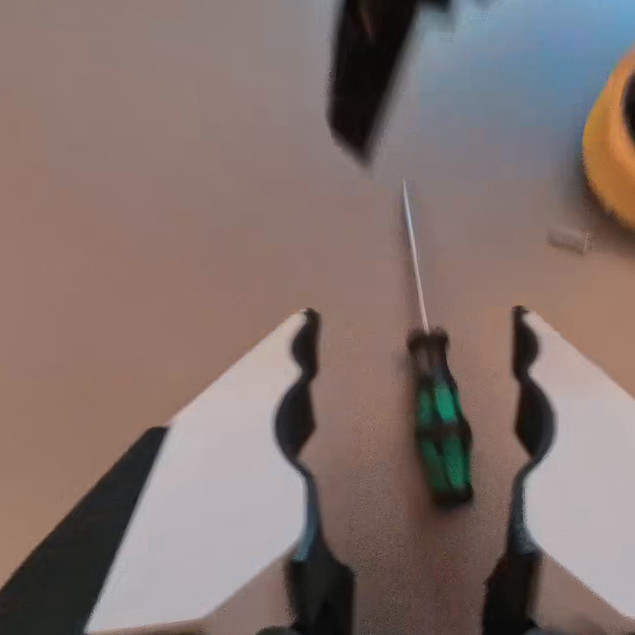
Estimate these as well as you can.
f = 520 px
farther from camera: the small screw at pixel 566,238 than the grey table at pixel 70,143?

no

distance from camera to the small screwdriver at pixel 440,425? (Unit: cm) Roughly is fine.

It's roughly 18 cm from the lens.

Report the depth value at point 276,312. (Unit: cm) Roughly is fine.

That's 23 cm.

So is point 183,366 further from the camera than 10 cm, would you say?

yes

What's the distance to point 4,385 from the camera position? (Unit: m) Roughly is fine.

Estimated at 0.24 m.

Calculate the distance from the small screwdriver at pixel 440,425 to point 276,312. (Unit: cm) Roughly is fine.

It's about 9 cm.

